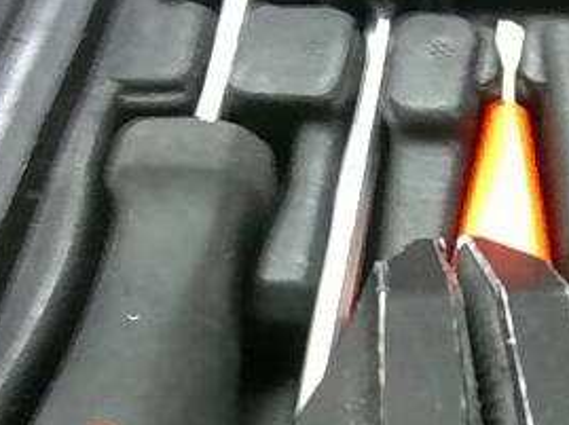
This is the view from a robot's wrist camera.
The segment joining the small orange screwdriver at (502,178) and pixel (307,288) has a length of 3.0 cm.
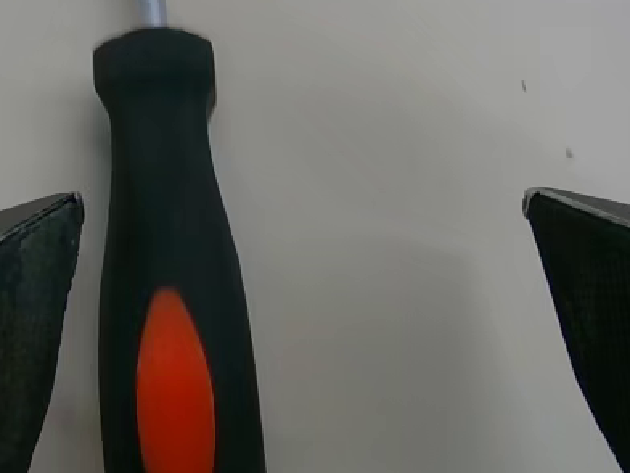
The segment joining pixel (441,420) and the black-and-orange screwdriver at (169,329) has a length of 4.6 cm.
